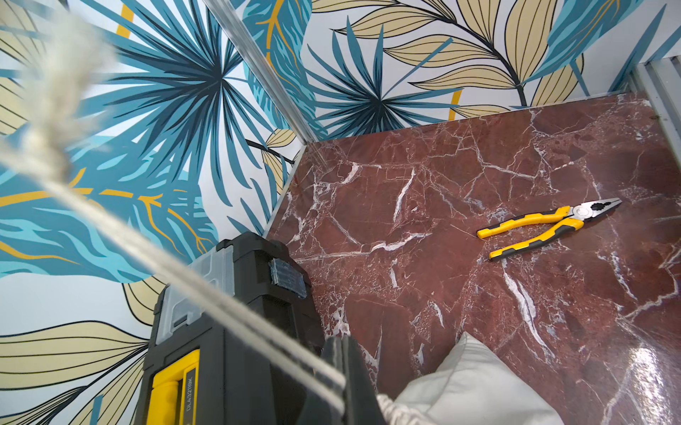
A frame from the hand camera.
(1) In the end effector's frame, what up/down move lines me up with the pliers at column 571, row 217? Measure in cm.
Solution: 7.1 centimeters down
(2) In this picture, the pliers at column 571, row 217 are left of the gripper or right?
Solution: right
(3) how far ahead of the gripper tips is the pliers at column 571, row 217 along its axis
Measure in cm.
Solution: 23.4 centimeters
